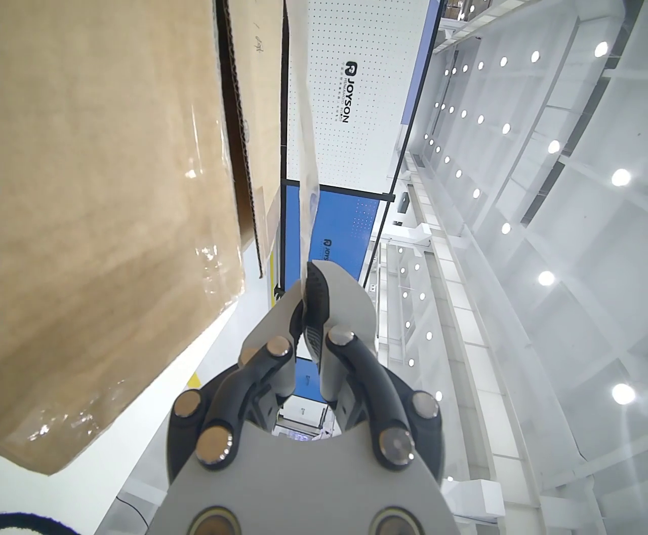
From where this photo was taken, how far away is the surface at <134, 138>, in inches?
Approximately 3.0 inches.
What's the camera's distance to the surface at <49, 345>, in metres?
Roughly 0.066 metres.
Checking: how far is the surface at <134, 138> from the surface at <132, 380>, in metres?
That's roughly 0.093 metres.
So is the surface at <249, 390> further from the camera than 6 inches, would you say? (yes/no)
No
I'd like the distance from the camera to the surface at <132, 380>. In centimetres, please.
Looks like 9.8 centimetres.
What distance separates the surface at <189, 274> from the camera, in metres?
It's 0.115 metres away.
